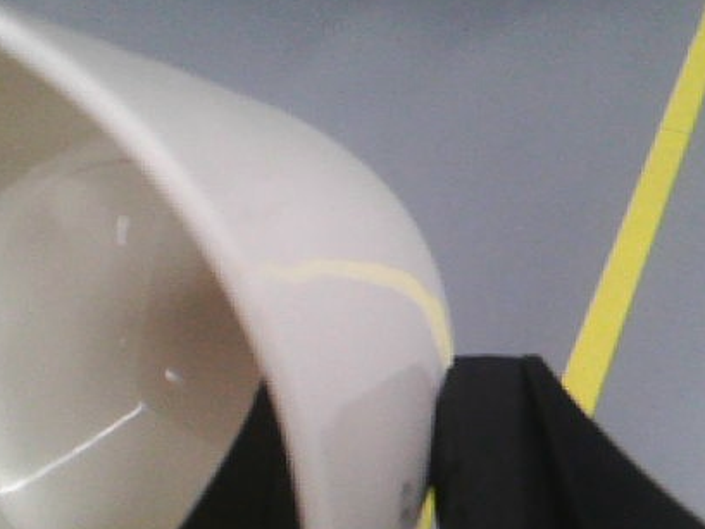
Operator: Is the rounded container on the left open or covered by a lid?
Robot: Open, no lid
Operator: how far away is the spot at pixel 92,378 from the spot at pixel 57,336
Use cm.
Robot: 1 cm
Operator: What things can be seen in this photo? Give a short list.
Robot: White rounded container, black gripper part, grey surface, yellow stripe
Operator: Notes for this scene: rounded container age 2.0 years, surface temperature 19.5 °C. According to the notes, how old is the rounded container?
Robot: 2.0 years
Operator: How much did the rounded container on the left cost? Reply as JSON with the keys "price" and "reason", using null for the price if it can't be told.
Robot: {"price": null, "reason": "The photo does not show what it cost."}
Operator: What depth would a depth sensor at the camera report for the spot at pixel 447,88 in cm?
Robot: 168 cm
